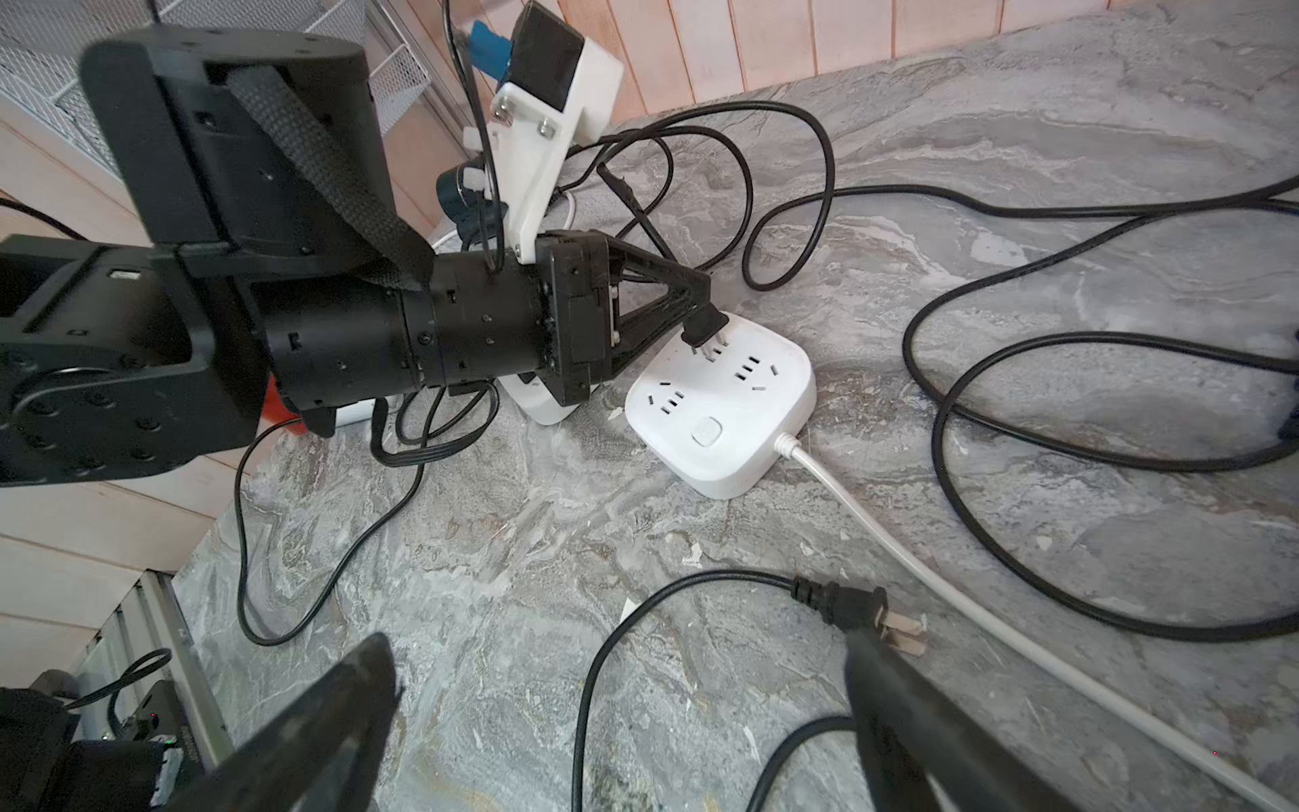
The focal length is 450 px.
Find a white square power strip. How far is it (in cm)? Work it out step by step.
Position in the image: (714, 398)
Opposite edges: (669, 467), (774, 333)
Apparent size = √((774 - 669)² + (467 - 333)²) = 170 px
True size ≈ 10.0 cm
Distance = focal length · true size / apparent size = 450 · 10.0 / 170 = 26.5 cm
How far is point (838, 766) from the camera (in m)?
0.190
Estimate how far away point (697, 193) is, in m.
0.439
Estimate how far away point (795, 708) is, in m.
0.206
